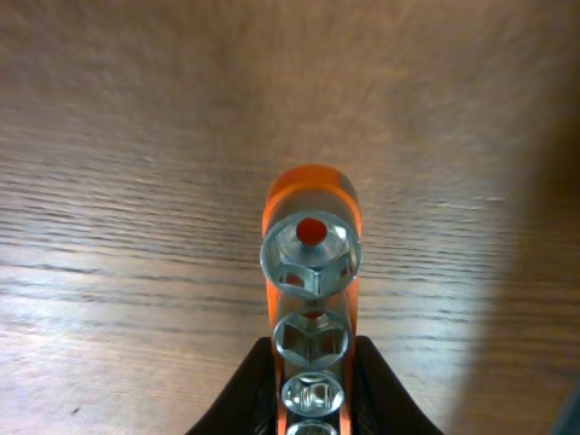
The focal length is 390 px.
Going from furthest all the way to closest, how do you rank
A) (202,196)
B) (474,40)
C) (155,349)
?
(155,349)
(202,196)
(474,40)

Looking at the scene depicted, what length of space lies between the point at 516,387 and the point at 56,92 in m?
0.180

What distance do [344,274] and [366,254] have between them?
53mm

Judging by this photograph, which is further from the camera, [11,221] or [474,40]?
[11,221]

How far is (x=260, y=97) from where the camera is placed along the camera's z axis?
0.107m

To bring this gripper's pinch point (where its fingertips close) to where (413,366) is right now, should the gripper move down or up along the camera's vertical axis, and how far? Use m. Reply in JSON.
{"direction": "down", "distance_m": 0.020}

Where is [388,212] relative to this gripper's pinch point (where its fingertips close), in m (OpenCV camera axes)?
(0.024, -0.036, 0.022)

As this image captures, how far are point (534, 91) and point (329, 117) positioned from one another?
0.183 ft

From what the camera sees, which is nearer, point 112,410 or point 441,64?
point 441,64

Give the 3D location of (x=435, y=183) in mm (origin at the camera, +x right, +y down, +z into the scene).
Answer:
(43, -10, 112)

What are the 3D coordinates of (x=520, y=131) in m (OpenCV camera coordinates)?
(0.064, -0.024, 0.105)

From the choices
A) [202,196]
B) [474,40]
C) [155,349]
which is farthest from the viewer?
[155,349]

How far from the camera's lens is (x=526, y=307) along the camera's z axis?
0.415ft

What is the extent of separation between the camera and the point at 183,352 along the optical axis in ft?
0.471

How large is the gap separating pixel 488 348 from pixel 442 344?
0.055 ft

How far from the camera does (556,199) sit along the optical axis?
0.365 ft

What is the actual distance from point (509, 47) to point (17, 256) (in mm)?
159

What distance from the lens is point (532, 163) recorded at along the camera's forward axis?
0.108 m

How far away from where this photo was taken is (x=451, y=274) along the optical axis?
0.406ft

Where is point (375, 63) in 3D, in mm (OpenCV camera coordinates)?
(22, -40, 101)

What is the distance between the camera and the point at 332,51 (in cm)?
10.1

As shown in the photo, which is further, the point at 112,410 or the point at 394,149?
the point at 112,410

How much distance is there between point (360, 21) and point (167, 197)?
7.3 centimetres

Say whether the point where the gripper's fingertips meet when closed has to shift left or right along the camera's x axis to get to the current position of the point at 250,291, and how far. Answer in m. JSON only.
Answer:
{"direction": "left", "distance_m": 0.019}

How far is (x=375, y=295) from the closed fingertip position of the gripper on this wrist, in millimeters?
41

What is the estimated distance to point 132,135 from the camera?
11.4cm

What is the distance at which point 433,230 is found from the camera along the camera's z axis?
0.118 metres
